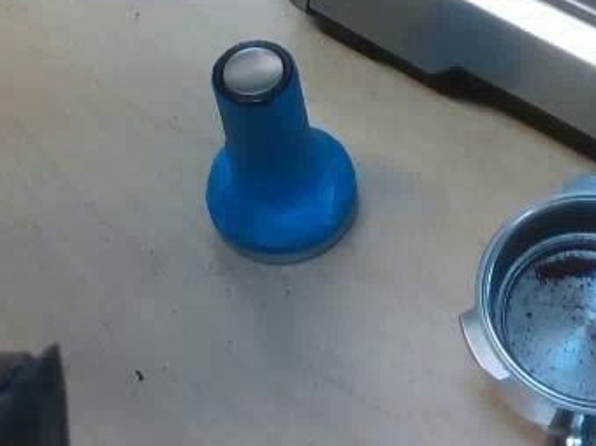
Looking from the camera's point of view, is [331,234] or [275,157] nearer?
[275,157]

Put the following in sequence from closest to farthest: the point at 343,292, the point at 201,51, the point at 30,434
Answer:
the point at 30,434 < the point at 343,292 < the point at 201,51

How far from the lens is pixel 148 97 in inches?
15.75

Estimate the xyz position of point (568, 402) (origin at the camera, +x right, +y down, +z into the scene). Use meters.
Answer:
(0.065, 0.043, 0.258)

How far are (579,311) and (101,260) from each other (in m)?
0.161

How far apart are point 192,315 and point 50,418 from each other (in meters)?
0.242

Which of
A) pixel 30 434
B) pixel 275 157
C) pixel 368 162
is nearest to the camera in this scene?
pixel 30 434

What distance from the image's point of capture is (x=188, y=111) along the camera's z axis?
1.295ft

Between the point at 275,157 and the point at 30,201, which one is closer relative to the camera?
the point at 275,157

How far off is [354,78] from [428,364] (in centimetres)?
11.7

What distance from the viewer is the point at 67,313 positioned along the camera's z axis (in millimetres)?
355

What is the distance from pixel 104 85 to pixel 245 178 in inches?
3.71

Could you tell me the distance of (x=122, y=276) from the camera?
0.361 metres

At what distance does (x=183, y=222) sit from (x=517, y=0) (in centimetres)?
13.4

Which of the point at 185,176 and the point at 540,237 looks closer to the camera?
the point at 540,237

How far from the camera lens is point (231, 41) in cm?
41.1

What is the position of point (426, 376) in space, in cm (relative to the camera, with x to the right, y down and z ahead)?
(3.9, 4.7, 33.1)

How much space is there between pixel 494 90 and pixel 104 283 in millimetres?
154

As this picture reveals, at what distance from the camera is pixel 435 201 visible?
1.193 feet

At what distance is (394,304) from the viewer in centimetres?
34.5

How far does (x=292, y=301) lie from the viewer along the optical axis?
13.75 inches

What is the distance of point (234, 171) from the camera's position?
34.4 centimetres

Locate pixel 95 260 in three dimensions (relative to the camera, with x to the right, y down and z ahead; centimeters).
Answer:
(-6.8, 1.3, 36.5)
